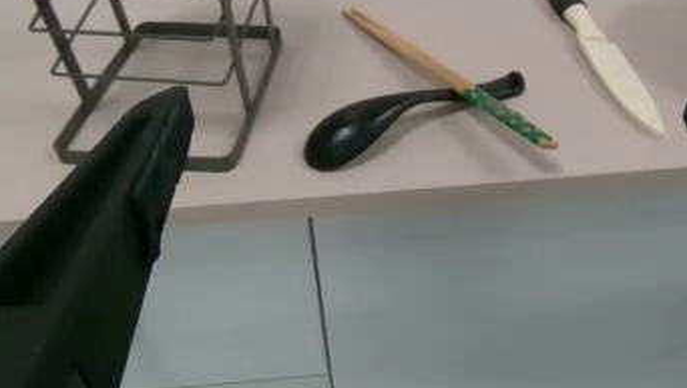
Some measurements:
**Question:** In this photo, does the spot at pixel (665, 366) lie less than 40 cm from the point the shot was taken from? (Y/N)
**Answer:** N

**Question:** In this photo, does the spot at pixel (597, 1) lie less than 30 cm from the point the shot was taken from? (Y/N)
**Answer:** N

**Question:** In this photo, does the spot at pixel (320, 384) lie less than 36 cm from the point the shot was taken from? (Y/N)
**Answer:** N

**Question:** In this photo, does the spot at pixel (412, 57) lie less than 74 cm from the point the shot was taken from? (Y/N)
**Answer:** Y

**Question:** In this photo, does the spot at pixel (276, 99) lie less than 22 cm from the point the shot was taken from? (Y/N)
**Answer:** N

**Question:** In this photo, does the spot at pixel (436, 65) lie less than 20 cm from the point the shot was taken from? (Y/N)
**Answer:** N

